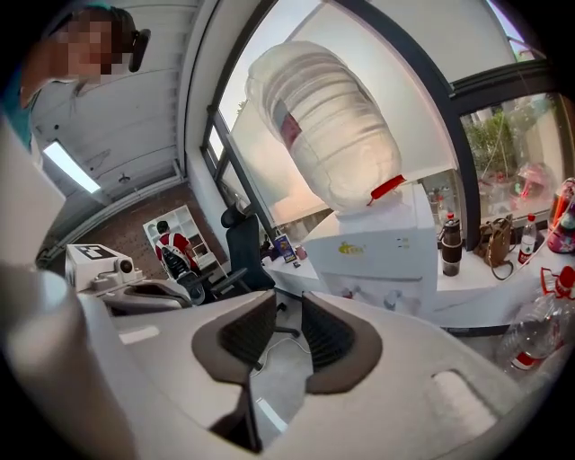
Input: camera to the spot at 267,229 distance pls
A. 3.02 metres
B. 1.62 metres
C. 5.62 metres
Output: B.
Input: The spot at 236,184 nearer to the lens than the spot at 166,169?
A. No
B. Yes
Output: B.
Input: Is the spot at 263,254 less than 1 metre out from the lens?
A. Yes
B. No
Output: B.
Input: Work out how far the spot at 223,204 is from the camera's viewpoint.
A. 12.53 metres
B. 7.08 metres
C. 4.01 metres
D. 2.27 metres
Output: D.
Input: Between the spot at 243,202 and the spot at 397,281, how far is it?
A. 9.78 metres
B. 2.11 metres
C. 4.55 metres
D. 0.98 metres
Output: B.
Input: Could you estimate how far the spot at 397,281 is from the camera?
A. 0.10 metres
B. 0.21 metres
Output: B.
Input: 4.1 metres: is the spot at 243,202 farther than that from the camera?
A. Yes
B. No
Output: B.
